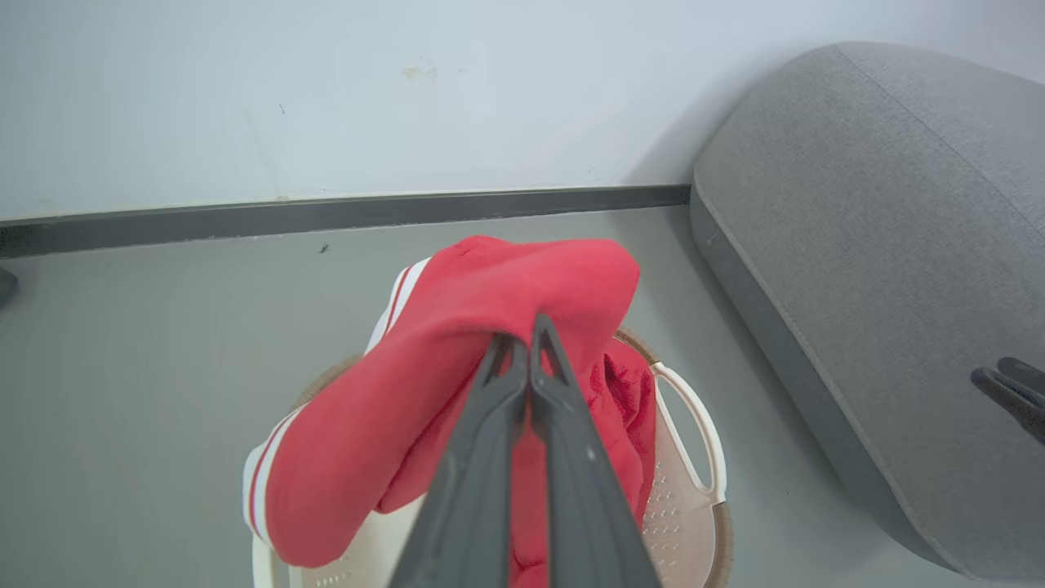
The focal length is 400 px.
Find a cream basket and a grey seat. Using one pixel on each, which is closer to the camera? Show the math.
Cream basket: at (679, 527), depth ≈ 32.7 cm
Grey seat: at (881, 261), depth ≈ 36.5 cm
Comparison: 32.7 < 36.5
Closer: cream basket
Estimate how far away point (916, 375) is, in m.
0.351
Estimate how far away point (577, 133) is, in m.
0.495
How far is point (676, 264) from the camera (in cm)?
61.8
